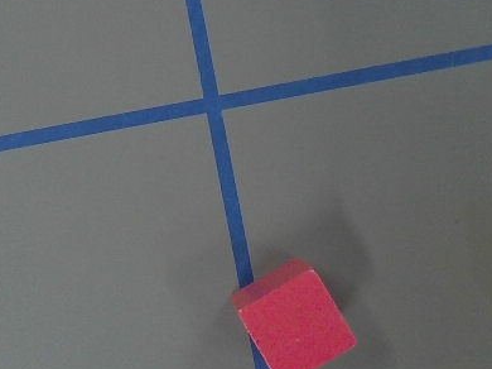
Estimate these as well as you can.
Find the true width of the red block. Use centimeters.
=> 5.0 centimetres
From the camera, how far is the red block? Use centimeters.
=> It's 33.9 centimetres away.
